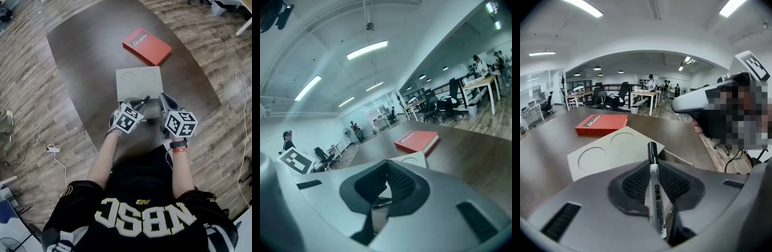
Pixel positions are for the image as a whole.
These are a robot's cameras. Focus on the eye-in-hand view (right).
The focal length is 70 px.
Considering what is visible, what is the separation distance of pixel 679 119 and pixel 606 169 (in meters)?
2.77

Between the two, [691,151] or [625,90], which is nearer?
[691,151]

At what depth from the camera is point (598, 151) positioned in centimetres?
18.2

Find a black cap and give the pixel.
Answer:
(652, 153)

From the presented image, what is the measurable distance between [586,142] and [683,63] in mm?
5464

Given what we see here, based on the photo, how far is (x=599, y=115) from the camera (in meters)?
0.42

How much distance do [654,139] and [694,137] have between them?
0.22 metres

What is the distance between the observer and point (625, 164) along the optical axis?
0.16 meters

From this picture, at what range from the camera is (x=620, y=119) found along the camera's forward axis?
393mm

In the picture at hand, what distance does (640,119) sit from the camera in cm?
49.4

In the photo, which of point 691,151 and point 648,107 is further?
point 648,107

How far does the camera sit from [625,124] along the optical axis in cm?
39.2

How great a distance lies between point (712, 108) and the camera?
0.267 ft

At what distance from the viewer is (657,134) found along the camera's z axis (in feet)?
1.17

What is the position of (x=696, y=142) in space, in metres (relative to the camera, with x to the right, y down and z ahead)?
(0.249, 0.081, 0.316)

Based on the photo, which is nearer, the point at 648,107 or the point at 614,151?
the point at 614,151

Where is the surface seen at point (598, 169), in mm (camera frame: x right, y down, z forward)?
(-108, 96, 140)

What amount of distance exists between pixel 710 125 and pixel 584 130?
1.444 ft
